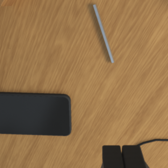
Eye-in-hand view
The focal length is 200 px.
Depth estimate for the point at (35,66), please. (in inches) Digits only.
10.4
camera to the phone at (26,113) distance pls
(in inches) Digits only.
11.2
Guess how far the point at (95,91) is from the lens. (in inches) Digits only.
10.7
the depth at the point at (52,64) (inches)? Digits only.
10.3
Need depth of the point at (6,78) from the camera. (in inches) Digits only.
10.8
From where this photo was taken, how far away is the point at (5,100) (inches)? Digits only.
11.0
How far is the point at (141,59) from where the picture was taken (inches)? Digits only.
9.8
